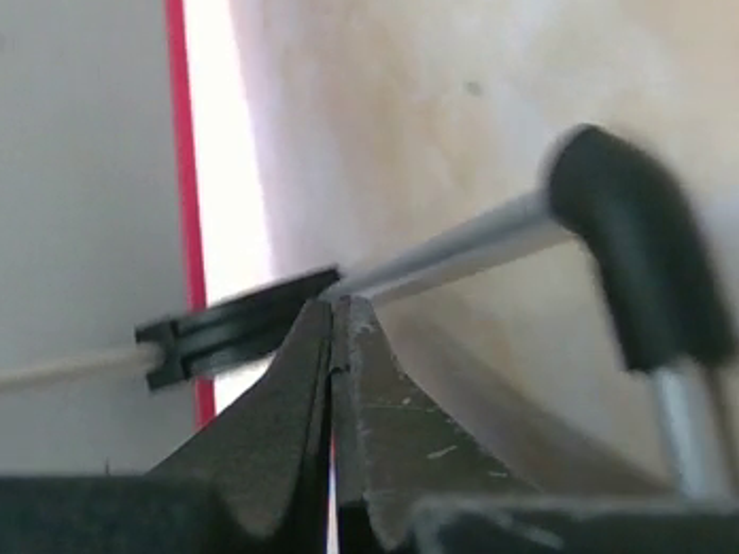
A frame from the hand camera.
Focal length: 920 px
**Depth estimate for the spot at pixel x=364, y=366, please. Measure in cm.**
11.2 centimetres.

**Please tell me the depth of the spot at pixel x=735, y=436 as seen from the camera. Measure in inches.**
3.4 inches.

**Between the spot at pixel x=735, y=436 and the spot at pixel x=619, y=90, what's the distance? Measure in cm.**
3.5 centimetres.

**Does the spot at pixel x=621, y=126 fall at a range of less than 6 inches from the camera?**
Yes.

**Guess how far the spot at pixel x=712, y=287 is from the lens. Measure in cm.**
8.5 centimetres.

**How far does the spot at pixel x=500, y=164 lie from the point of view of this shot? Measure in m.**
0.119 metres.

